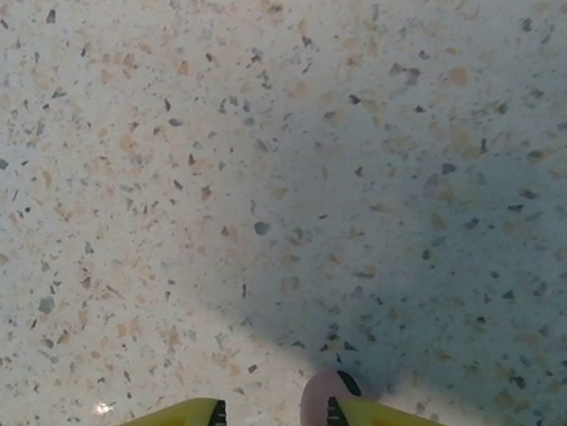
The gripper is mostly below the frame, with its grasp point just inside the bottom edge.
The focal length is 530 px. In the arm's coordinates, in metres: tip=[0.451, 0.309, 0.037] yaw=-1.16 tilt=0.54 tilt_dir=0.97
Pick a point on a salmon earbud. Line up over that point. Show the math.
Salmon earbud: at (314, 411)
Where the gripper would land: (305, 390)
Offset right in the image ~ 0.003 m
Offset up in the image ~ -0.003 m
Image right, in the arm's axes = (cos(yaw), sin(yaw)) = (cos(-1.16), sin(-1.16)) = (0.399, -0.917)
Image up, in the arm's axes = (-sin(yaw), cos(yaw)) = (0.917, 0.399)
Move = offset right * image right + offset up * image up = 0.003 * (0.399, -0.917) + (-0.003) * (0.917, 0.399) = (-0.002, -0.004) m
Target = tip + move = (0.451, 0.309) + (-0.002, -0.004) = (0.449, 0.305) m
Length of the move = sqrt((-0.002)**2 + (-0.004)**2) = 0.004 m
Lined up already (within 0.02 m)? 0.004 < 0.02, so yes
